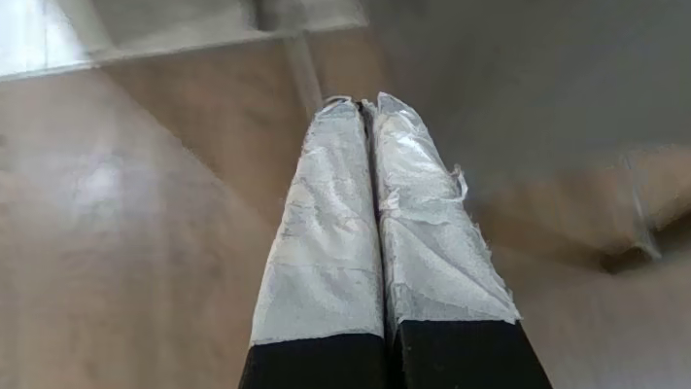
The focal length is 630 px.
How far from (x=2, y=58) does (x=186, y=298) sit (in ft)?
1.40

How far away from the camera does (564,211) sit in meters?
0.85

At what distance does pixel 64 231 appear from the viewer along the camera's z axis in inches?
30.69

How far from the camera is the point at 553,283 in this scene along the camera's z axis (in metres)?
0.82

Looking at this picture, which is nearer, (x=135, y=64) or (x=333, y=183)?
(x=333, y=183)

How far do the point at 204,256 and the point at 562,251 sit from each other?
0.45 metres

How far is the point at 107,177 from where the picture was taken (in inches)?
31.66

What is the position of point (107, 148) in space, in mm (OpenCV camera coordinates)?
(-315, -61, 816)

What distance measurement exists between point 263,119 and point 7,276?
37.6 centimetres

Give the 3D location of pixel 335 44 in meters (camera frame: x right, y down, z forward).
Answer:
(-0.015, -0.213, 0.885)

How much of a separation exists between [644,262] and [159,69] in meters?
0.67

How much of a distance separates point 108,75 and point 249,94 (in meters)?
0.20

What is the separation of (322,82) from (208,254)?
0.28 m

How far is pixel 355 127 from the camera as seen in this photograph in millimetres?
133

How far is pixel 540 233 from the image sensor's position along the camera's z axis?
0.83m

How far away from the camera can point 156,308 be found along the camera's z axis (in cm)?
76.4

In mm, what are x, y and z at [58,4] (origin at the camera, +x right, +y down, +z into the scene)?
(-355, -235, 747)

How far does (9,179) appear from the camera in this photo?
791 mm

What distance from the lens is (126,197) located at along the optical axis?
2.621 feet

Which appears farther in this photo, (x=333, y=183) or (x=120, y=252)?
(x=120, y=252)
